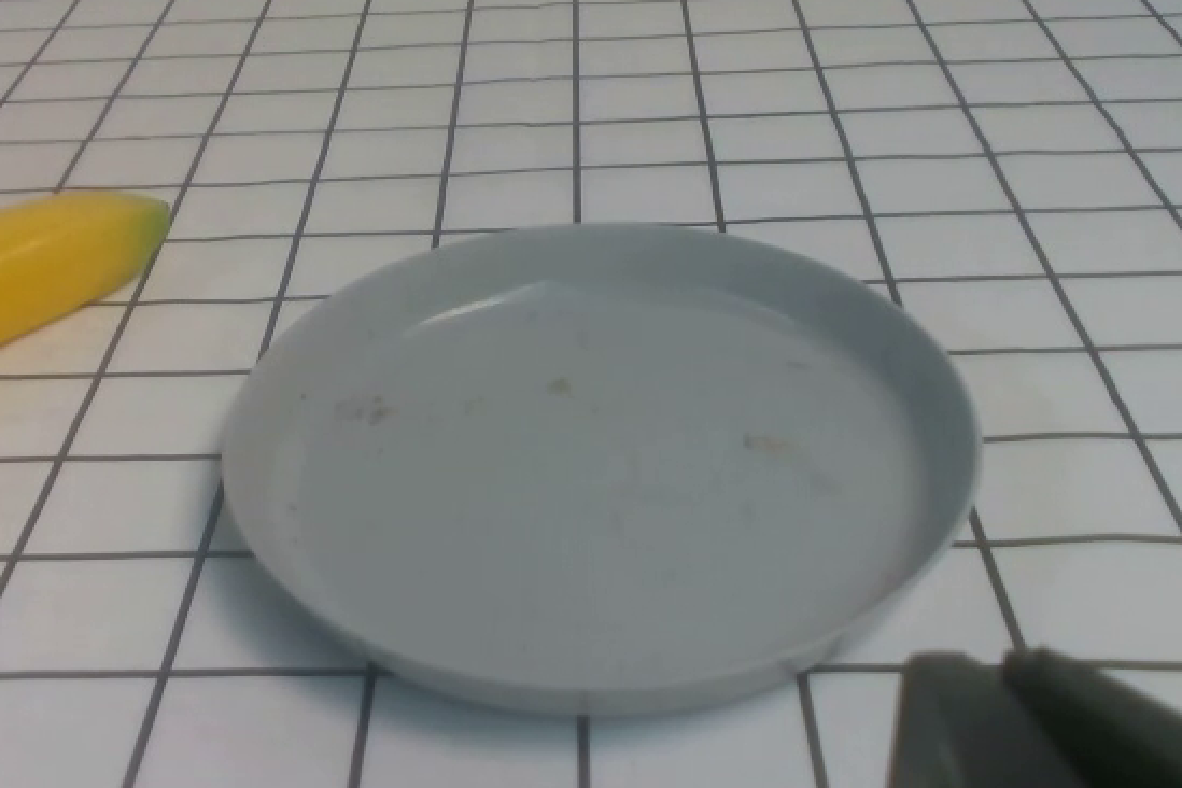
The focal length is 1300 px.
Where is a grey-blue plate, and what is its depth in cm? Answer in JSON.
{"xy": [601, 453], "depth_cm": 34.7}
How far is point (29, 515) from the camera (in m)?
0.35
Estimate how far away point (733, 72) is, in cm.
52.5
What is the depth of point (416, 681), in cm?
28.1
